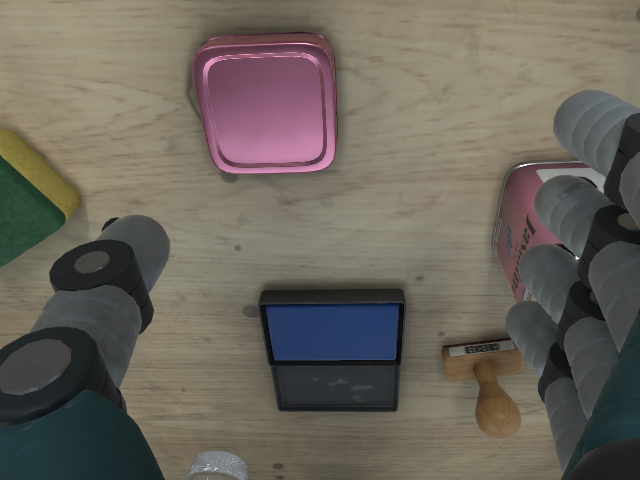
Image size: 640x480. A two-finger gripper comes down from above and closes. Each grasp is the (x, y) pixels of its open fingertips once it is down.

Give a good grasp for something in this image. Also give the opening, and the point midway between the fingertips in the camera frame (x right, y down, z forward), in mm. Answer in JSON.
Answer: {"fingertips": [[194, 106], [347, 103]], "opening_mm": 90, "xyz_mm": [-29, -78, 284]}

